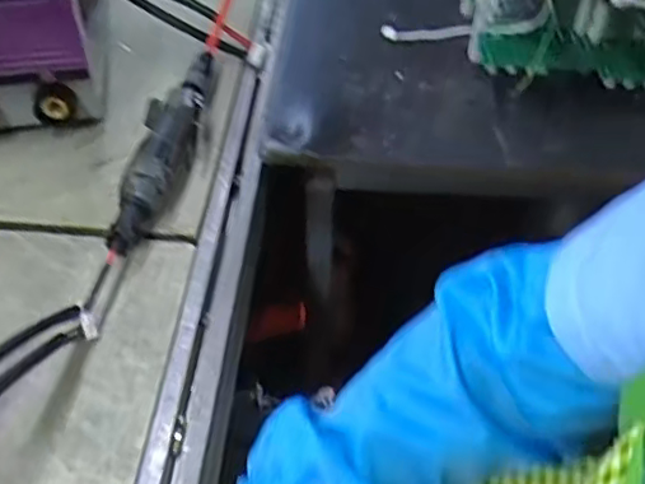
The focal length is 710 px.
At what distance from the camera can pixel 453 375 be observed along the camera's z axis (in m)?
0.37

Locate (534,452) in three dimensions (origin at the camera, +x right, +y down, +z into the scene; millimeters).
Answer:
(111, 110, 369)

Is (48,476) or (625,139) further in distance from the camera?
(625,139)

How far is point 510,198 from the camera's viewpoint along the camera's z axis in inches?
27.50

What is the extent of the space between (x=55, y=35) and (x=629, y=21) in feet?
1.72

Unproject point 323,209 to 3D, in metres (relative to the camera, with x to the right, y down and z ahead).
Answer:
(0.001, -0.033, 0.716)

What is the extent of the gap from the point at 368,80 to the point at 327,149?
114mm

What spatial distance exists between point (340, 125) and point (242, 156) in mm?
99

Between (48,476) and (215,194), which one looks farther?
(215,194)

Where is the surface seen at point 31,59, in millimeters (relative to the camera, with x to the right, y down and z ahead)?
(-254, -159, 622)

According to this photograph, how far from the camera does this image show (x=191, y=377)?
1.704 feet

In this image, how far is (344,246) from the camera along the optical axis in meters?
1.07

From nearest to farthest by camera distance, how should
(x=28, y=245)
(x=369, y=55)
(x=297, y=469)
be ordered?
(x=297, y=469) < (x=28, y=245) < (x=369, y=55)

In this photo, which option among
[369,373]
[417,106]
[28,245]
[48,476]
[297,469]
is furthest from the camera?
[417,106]

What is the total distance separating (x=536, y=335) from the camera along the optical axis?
1.112 ft

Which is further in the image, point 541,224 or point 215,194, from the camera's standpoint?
point 541,224

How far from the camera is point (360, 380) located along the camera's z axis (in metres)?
0.39

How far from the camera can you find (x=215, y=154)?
0.67 metres

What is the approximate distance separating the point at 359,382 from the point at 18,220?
1.216ft

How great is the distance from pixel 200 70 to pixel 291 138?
129 millimetres

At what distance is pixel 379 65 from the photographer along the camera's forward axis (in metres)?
0.76

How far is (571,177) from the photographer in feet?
2.18

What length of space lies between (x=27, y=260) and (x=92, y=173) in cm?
10.3
